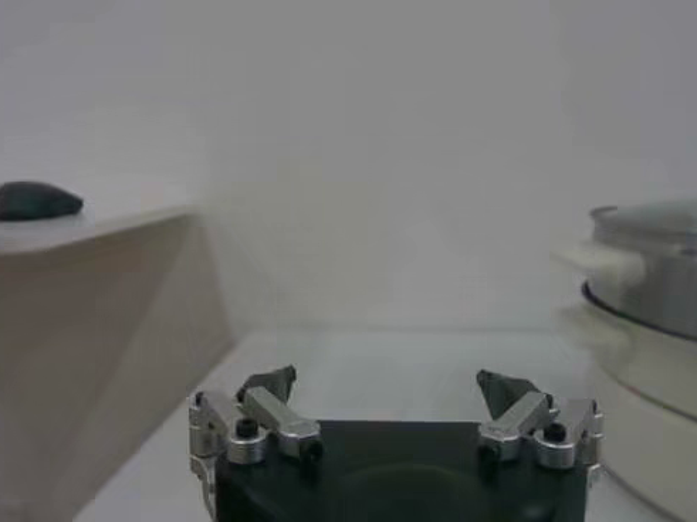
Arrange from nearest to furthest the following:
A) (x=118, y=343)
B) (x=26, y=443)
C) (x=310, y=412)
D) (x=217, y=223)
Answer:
1. (x=310, y=412)
2. (x=217, y=223)
3. (x=118, y=343)
4. (x=26, y=443)

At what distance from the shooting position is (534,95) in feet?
2.096

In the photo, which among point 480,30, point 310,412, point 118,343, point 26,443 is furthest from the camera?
point 26,443

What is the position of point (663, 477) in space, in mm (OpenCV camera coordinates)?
(235, 161, 333)

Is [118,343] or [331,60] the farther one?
[118,343]

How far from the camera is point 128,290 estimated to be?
78.9 cm

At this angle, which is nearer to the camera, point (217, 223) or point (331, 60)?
point (331, 60)

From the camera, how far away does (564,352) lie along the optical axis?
629 millimetres

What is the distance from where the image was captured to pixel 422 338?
69.6 cm

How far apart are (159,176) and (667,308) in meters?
0.685

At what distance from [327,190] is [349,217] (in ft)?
0.173

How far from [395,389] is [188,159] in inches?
18.16

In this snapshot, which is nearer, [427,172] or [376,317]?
[427,172]

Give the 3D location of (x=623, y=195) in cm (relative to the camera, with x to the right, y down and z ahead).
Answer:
(39.8, -9.5, 65.3)

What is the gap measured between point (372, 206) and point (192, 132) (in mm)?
293

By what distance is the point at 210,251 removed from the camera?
2.475 feet

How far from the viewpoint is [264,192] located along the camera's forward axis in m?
0.720

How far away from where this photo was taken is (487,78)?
64.2 centimetres

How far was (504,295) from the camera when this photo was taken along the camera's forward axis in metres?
0.707

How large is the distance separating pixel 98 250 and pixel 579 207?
0.755 m

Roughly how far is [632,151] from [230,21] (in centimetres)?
59.8

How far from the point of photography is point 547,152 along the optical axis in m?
0.653

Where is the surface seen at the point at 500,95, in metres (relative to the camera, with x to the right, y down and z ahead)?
(0.213, -0.232, 0.645)
